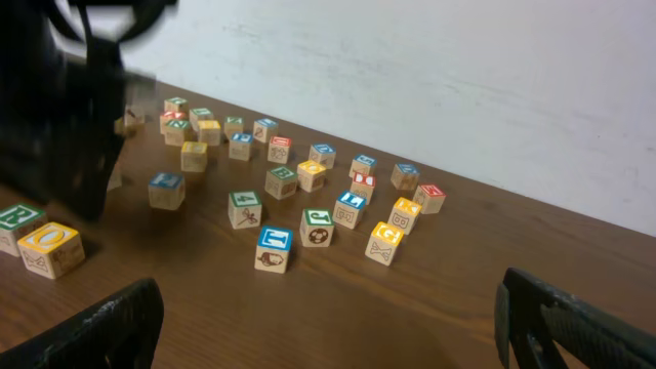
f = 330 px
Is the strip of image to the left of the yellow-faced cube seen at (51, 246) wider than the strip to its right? no
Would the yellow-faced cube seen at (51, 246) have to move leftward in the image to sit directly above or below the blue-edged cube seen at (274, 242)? no
